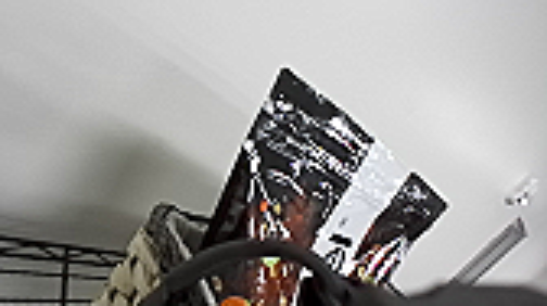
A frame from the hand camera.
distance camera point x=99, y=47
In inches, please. I'd estimate 11.4 inches.
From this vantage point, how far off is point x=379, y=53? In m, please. That's 0.477 meters.
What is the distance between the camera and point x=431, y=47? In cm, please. Somewhere near 52.5 centimeters.
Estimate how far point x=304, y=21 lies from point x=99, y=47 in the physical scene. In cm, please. Approximately 24.9 centimeters.
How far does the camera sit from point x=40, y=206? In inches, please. 13.6 inches.
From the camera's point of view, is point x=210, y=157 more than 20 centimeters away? Yes.
